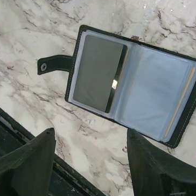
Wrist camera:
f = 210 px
Depth to the card holder at pixel (x=156, y=93), please.
A) 0.233 meters B) 0.052 meters C) 0.110 meters D) 0.025 meters
A
What's the real length of the card holder at pixel (x=156, y=93), longest dimension?
A) 0.075 meters B) 0.157 meters
B
Measure the width of the card holder at pixel (x=156, y=93) from the image.
A) 0.067 meters B) 0.043 meters C) 0.103 meters
C
